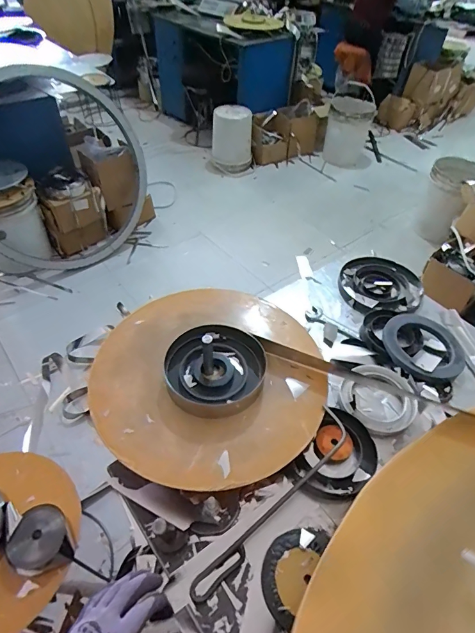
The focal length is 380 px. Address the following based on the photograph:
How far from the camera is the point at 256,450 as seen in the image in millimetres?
562

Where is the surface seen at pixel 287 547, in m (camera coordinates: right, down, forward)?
(0.068, 0.318, 0.527)

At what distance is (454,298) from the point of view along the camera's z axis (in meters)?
1.714

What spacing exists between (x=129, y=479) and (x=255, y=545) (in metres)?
0.209

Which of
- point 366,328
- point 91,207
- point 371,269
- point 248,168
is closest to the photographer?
point 366,328

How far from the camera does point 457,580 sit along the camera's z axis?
1.524 feet

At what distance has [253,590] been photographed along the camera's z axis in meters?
0.502

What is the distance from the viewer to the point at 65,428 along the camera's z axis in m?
1.438

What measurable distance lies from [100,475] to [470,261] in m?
1.817

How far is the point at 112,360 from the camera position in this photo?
26.19 inches

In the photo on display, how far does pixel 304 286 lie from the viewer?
894 mm

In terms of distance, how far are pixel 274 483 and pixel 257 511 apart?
5.0 cm

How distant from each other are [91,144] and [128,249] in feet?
1.927

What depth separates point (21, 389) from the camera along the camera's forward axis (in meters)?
1.544

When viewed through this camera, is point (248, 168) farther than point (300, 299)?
Yes

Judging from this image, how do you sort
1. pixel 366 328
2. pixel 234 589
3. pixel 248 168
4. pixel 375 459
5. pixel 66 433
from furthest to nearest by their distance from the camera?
pixel 248 168, pixel 66 433, pixel 366 328, pixel 375 459, pixel 234 589

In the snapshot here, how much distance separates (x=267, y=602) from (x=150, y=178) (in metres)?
2.266

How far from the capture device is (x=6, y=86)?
2.043 m

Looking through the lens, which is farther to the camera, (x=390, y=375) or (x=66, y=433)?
(x=66, y=433)

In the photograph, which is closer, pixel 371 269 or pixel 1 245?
pixel 371 269

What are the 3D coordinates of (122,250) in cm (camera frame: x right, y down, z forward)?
(-66.6, -38.4, 221.6)

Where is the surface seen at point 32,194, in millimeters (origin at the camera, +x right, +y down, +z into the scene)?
(-986, -591, 1844)

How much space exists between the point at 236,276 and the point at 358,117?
4.533 ft
